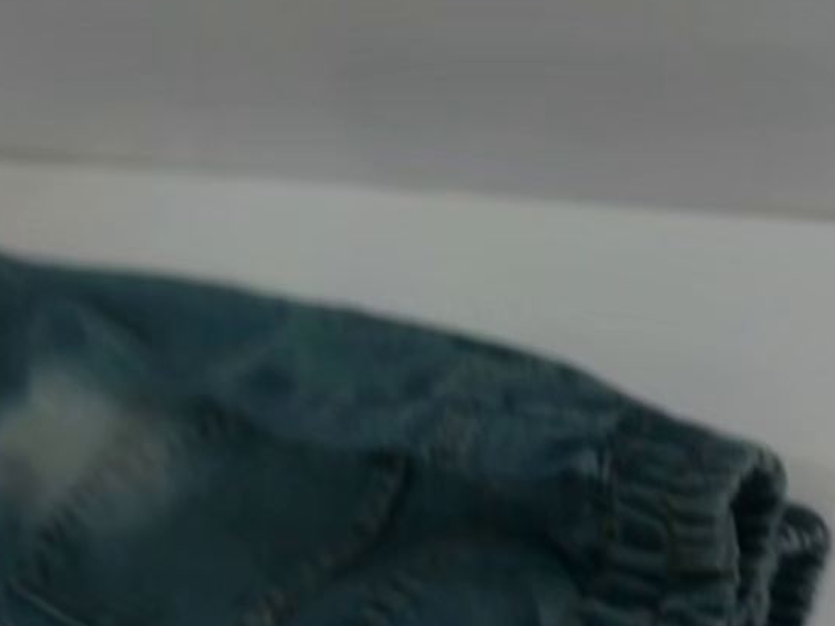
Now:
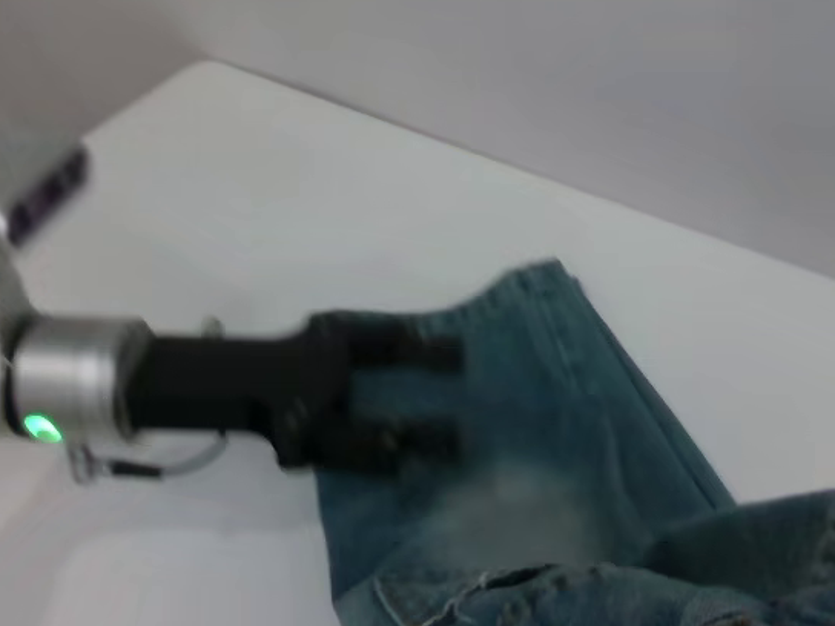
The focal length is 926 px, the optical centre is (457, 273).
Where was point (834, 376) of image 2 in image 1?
[470, 285]
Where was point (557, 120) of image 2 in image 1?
[127, 77]
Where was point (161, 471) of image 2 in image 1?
out of view
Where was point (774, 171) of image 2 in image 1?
[342, 70]
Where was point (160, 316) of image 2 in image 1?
out of view
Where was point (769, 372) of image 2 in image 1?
[405, 300]
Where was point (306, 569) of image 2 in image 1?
out of view
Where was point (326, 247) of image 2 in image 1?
out of view
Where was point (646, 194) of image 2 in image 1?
[251, 137]
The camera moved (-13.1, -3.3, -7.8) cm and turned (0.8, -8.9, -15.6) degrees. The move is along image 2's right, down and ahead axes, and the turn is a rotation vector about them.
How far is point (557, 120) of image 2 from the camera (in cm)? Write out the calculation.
Match in image 1: (127, 77)
Lens distortion: small
Corrected for the turn = (127, 77) rotated by (-0.8, 8.9, 15.6) degrees = (340, 38)
Shift in x = 340 - 557 = -217 px
Pixels from centre = 340 - 457 = -117 px
Depth = (focal length * move right - pixels from centre * move ahead) / shift = (926 * (-13.1) - (-117) * (-7.8)) / (-217) = (-12130.6 - 912.6) / (-217) = -13043.2 / (-217) = 60.1 cm
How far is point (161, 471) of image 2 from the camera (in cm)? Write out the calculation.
Match in image 1: out of view, so can't triangulate
Estimated depth: about 57.0 cm
